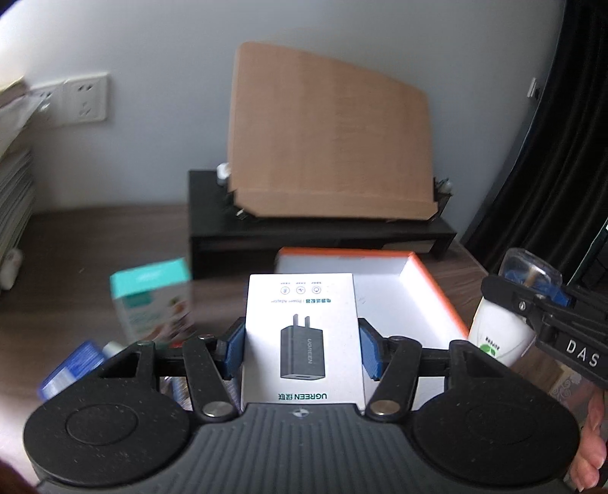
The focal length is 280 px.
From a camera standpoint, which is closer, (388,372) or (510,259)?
(388,372)

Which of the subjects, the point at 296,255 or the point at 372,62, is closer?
the point at 296,255

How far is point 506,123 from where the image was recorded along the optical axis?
648mm

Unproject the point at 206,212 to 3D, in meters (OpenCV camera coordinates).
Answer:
(-0.130, -0.064, 0.365)

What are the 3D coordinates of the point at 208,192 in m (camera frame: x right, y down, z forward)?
(-0.143, -0.104, 0.408)

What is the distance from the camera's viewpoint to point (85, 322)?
26.9 cm

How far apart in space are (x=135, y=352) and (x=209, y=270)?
12.75 inches

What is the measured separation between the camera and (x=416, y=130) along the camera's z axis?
48.0cm

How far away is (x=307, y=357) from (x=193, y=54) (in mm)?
474

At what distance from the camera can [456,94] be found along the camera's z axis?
1.770ft

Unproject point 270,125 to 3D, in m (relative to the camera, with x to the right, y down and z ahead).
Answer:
(-0.045, -0.192, 0.371)

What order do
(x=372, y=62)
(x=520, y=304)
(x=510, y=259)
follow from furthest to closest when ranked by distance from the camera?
(x=372, y=62) > (x=510, y=259) > (x=520, y=304)

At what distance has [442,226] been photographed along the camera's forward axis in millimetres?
520

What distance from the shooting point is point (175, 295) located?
0.785ft

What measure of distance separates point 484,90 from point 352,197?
1.873 feet

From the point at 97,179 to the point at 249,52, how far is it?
35.6cm

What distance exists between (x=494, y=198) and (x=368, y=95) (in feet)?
2.346

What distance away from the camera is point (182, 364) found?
0.090 metres

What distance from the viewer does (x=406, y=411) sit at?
0.061 meters

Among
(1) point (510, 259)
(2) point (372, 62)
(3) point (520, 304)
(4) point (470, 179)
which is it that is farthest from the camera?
(4) point (470, 179)

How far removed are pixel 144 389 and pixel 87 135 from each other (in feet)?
1.690

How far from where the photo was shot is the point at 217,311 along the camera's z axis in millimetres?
346

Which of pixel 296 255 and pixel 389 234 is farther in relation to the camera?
pixel 389 234
